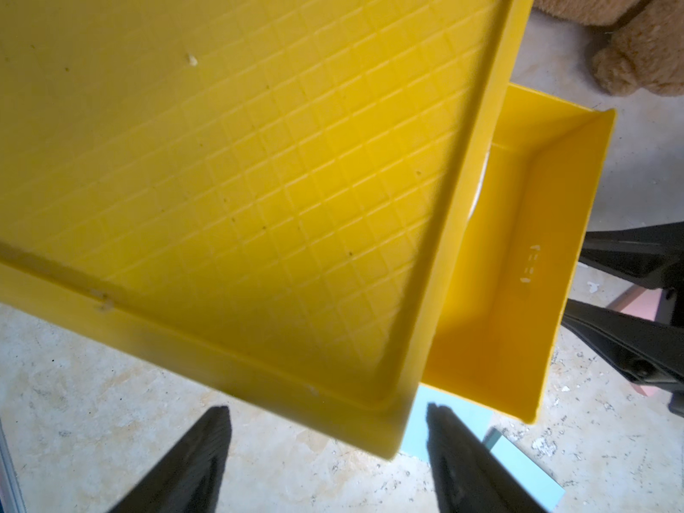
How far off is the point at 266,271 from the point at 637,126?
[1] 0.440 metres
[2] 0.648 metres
1

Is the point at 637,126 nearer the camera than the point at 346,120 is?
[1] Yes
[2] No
2

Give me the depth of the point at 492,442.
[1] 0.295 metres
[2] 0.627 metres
1

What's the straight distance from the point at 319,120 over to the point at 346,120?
0.009 metres.

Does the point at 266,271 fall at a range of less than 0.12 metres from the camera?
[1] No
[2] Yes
2

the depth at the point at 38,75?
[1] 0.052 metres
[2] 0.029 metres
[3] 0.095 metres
3

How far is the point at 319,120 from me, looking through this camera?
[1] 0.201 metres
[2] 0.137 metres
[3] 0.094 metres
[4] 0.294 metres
3

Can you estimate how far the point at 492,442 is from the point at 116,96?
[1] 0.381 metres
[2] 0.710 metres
1

